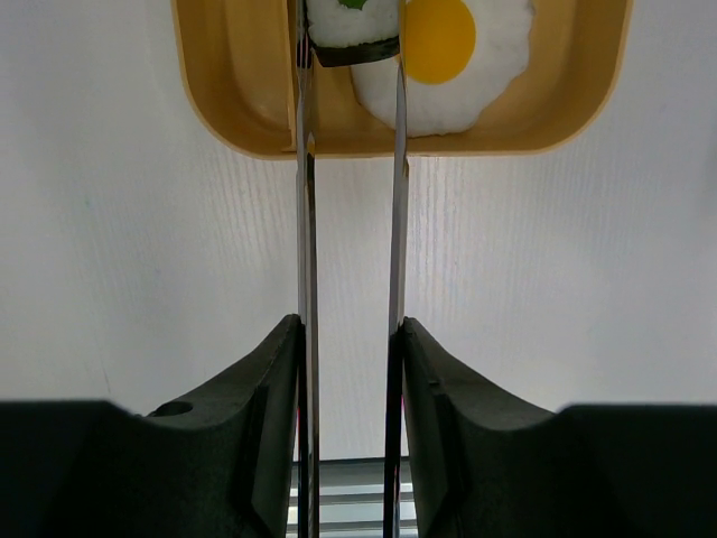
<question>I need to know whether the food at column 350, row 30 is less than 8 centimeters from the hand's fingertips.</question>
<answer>no</answer>
